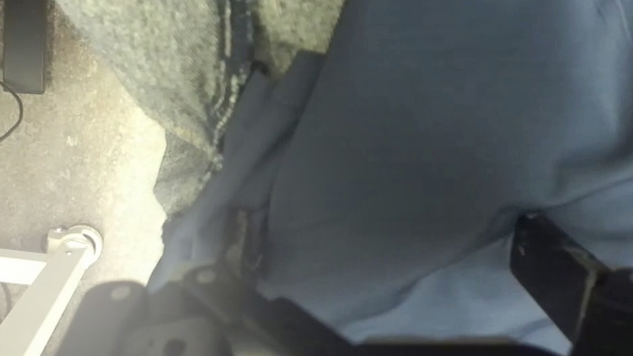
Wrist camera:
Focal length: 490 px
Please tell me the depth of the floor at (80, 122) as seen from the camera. 0.973 m
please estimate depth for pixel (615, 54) 0.141 m
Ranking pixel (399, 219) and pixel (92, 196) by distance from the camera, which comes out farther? pixel (92, 196)
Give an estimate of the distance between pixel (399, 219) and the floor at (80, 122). 0.979 m
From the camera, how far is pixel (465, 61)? 0.134 m
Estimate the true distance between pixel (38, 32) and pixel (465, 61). 0.949 m
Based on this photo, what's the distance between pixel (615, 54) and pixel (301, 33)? 0.087 m
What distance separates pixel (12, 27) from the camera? 0.858 m
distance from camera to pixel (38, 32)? 0.869 m
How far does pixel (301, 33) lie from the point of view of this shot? 0.123 m
